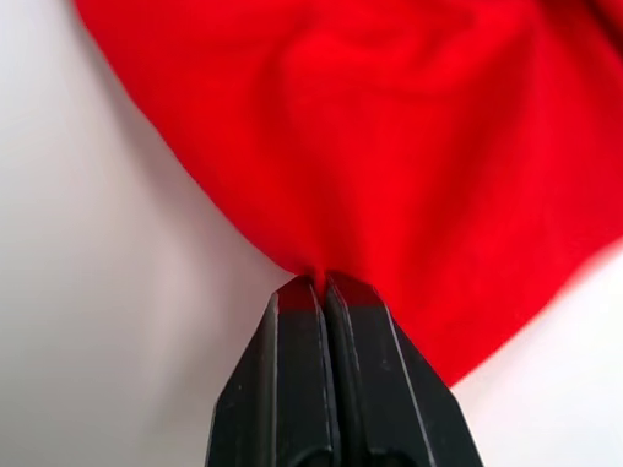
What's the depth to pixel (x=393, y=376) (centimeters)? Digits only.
6.4
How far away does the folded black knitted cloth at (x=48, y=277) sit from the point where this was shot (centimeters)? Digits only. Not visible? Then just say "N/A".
N/A
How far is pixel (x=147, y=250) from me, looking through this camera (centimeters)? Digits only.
11.3
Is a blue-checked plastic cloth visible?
no
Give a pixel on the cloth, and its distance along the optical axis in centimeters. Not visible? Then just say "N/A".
(x=393, y=135), 13.3 centimetres
